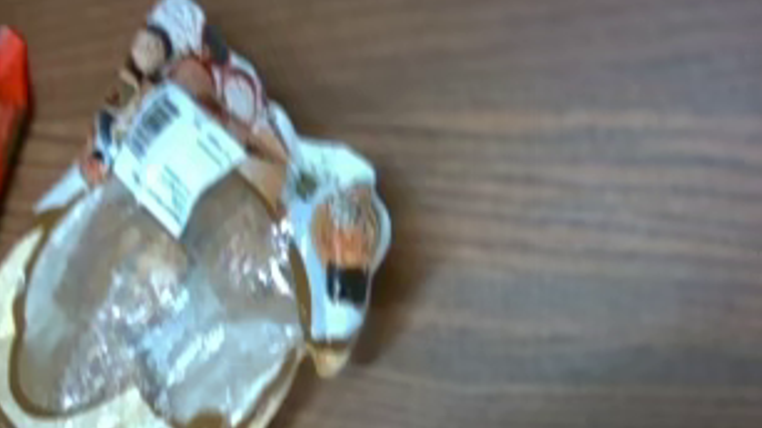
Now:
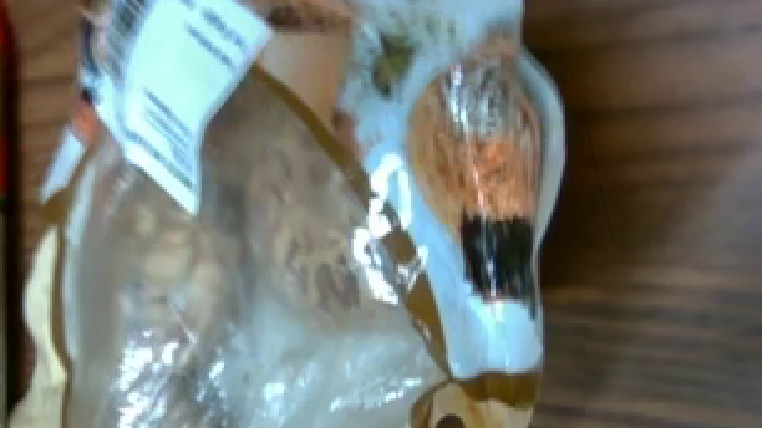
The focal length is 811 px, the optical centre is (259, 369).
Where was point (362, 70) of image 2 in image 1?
[291, 186]
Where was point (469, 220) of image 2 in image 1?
[331, 265]
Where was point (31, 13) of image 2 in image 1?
[51, 93]
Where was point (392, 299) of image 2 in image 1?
[290, 294]
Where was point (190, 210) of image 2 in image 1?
[174, 234]
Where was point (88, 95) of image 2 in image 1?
[101, 156]
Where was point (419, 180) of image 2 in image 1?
[313, 242]
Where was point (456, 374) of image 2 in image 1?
[313, 337]
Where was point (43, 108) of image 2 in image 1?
[44, 153]
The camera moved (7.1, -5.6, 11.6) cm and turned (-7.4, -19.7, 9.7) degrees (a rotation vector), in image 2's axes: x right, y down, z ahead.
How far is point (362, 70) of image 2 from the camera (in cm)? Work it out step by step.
Same point in image 1: (291, 186)
Lens distortion: small
With the camera's turn undone = (291, 186) rotated by (7.4, 19.7, -9.7) degrees = (546, 25)
Shift in x = 546 - 362 = 184 px
Pixels from centre = 546 - 259 = 287 px
Depth = (focal length * move right - pixels from centre * move ahead) / shift = (811 * 7.1 - 287 * 11.6) / 184 = (5758.1 - 3329.2) / 184 = 2428.9 / 184 = 13.2 cm
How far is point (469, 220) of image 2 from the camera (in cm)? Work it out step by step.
Same point in image 1: (331, 265)
Lens distortion: small
With the camera's turn undone = (331, 265) rotated by (7.4, 19.7, -9.7) degrees = (607, 103)
Shift in x = 607 - 469 = 138 px
Pixels from centre = 607 - 259 = 348 px
Depth = (focal length * move right - pixels from centre * move ahead) / shift = (811 * 7.1 - 348 * 11.6) / 138 = (5758.1 - 4036.8) / 138 = 1721.3 / 138 = 12.5 cm
